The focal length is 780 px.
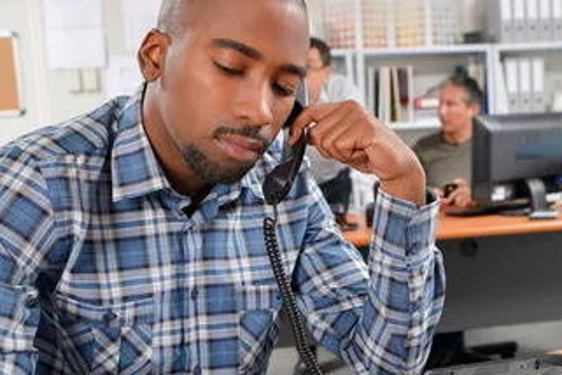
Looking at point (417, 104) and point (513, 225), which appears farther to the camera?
point (417, 104)

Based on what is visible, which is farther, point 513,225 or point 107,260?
point 513,225

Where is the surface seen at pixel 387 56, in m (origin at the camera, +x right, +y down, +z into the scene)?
(0.65, -0.79, 4.74)

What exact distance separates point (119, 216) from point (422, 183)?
1.43 feet

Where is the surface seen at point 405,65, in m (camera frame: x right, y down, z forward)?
(0.76, -0.74, 4.76)

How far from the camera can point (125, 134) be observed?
1.13m

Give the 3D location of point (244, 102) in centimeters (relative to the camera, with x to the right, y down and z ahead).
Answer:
(-5, -11, 106)

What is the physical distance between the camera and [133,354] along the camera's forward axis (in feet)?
3.54

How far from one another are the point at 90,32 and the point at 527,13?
2567mm

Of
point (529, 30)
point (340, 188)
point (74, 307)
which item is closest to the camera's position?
point (74, 307)

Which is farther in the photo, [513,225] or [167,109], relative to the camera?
[513,225]

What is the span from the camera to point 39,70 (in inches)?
184

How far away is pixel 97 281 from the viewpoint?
3.52ft

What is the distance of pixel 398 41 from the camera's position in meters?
4.59

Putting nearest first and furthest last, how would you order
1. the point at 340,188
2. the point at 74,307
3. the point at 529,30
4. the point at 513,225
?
the point at 74,307 → the point at 513,225 → the point at 340,188 → the point at 529,30

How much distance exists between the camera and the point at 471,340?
3.73 m

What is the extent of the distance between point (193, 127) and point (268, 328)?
322 mm

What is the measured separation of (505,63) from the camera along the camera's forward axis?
4.59m

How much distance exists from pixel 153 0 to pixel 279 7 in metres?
3.79

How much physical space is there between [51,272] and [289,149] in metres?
0.40

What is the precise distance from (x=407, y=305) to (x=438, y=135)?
2.93 meters

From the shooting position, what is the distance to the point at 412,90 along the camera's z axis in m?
4.67

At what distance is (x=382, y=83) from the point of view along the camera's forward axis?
456 cm
